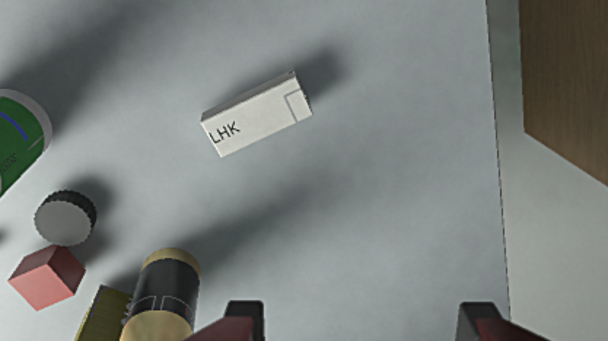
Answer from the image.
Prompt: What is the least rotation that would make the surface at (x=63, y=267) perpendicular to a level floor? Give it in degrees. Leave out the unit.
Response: 0

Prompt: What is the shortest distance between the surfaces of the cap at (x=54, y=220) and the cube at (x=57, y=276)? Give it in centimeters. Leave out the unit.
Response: 0.7

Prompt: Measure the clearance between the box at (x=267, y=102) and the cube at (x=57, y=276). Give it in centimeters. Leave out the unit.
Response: 14.3

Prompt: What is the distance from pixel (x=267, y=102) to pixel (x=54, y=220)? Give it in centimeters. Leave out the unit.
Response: 17.1

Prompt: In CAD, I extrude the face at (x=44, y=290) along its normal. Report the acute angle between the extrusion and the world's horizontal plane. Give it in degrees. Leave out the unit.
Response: 90

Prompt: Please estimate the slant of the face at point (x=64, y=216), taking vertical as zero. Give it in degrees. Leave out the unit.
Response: 90

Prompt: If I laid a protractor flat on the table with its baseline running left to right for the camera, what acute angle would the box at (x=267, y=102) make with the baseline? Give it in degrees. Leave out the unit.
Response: 24

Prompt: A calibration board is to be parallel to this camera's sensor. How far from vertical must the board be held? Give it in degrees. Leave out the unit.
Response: 66

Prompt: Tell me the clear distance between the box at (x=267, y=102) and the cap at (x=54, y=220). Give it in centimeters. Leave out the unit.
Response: 10.4

